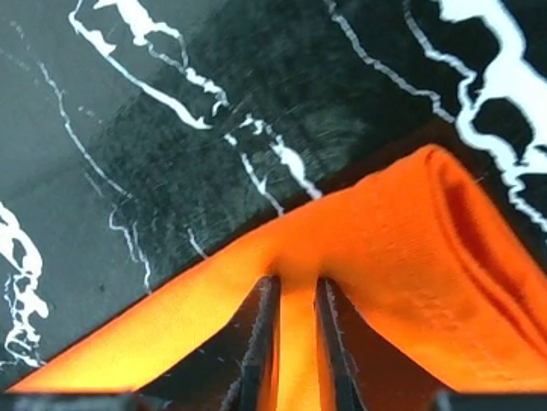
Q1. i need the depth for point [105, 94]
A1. 0.155 m.

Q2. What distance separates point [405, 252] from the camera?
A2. 0.132 m.

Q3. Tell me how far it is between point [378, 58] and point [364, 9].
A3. 0.010 m.

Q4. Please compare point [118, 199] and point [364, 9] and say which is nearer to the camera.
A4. Point [364, 9].

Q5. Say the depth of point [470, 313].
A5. 0.131 m.

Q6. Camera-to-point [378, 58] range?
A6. 0.123 m.

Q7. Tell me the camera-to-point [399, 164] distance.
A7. 0.127 m.

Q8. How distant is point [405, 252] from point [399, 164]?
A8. 0.020 m.

